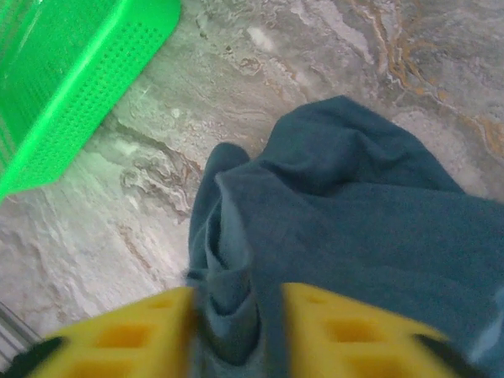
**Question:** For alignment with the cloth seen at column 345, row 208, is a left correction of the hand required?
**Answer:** No.

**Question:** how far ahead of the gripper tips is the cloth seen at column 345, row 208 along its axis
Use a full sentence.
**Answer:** The along-axis distance from the fingertips to the cloth seen at column 345, row 208 works out to 116 millimeters.

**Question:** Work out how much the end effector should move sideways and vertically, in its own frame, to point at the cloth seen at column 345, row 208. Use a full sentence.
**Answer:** The alignment correction needed for the cloth seen at column 345, row 208 in the tool frame is 72 millimeters to the right and 40 millimeters down.

